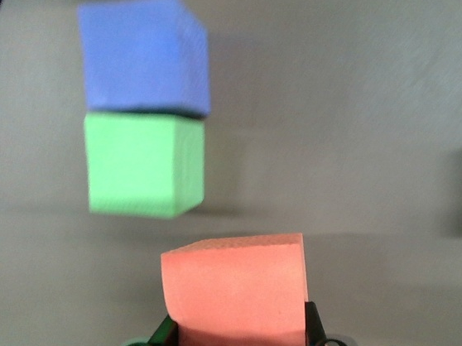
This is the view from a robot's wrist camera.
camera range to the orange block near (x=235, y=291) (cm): 13
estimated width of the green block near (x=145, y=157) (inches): 3
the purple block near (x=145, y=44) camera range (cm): 18
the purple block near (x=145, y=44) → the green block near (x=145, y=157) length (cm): 6
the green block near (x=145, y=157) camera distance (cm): 19
